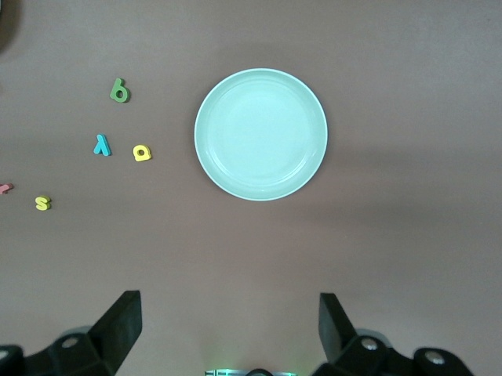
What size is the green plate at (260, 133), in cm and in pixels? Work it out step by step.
True size ≈ 19.8 cm
Edges: (194, 134), (327, 134)
Size in pixels = 327 − 194 = 133 px
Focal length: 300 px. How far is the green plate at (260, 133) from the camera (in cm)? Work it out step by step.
Distance = focal length × true size ÷ size in pixels = 300 × 19.8 ÷ 133 = 44.7 cm
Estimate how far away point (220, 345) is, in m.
0.616
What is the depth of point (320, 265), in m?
0.549
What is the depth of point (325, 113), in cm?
46.4
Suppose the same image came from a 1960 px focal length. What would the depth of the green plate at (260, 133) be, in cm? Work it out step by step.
Distance = focal length × true size ÷ size in pixels = 1960 × 19.8 ÷ 133 = 291.8 cm
